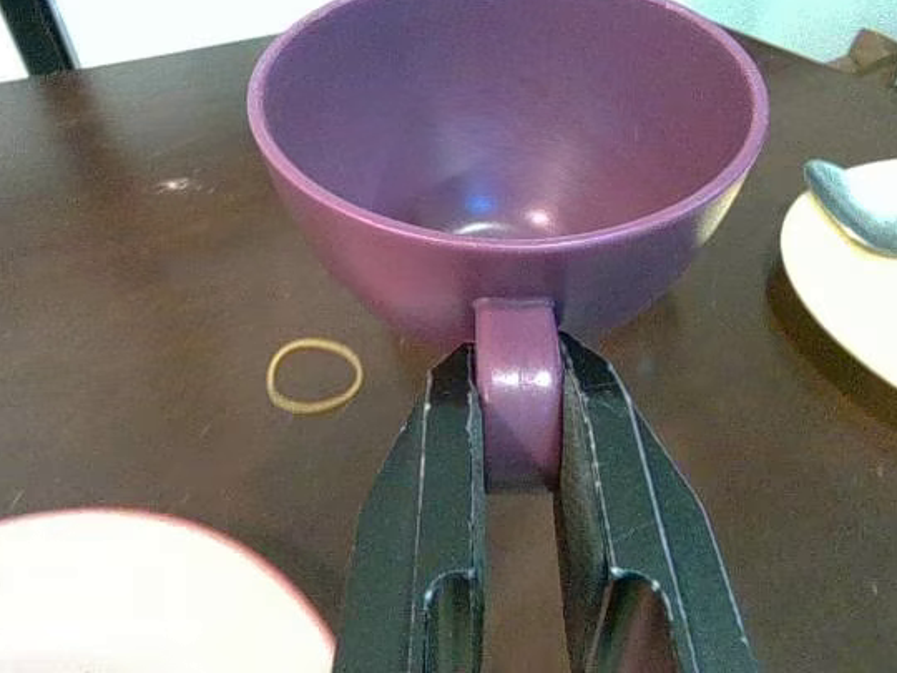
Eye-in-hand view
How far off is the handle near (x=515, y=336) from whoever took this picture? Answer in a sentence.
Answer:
The distance from the camera to the handle near (x=515, y=336) is 3.8 inches.
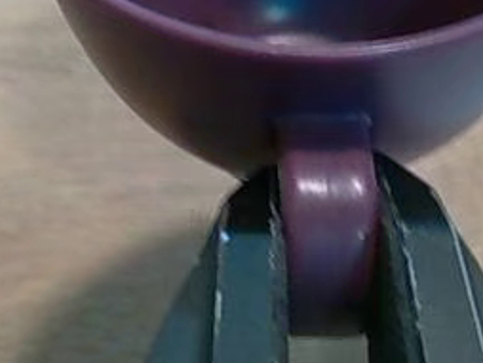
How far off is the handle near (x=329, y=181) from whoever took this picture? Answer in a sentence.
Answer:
The distance from the camera to the handle near (x=329, y=181) is 3.5 inches.
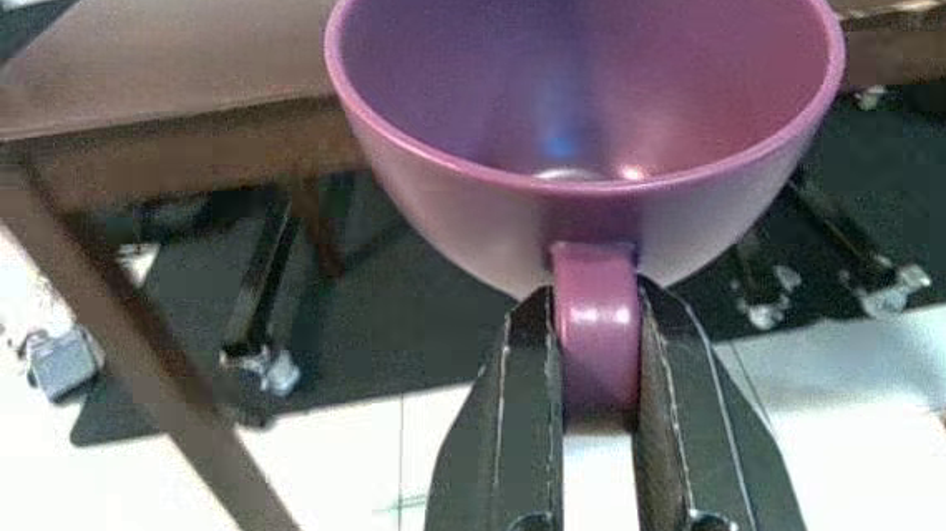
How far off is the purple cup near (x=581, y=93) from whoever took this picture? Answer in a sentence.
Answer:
The distance from the camera to the purple cup near (x=581, y=93) is 7.2 inches.
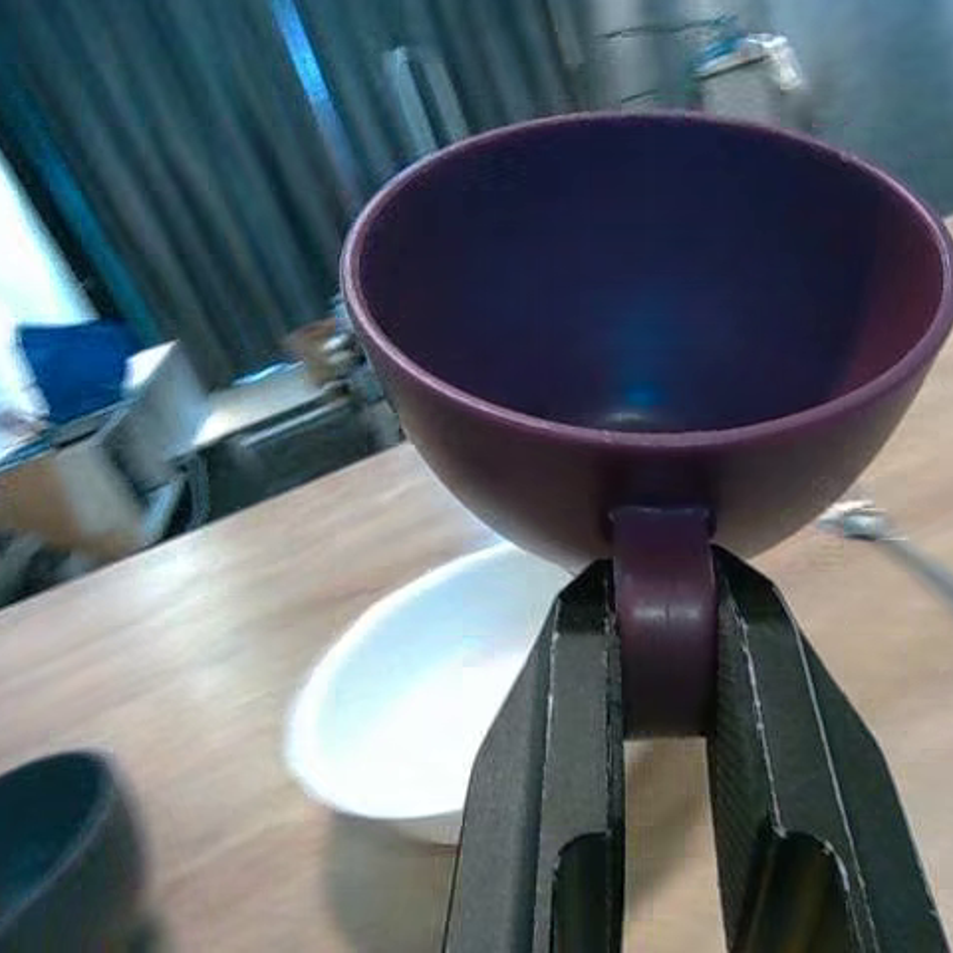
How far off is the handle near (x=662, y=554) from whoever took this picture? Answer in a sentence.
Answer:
The distance from the camera to the handle near (x=662, y=554) is 3.7 inches.
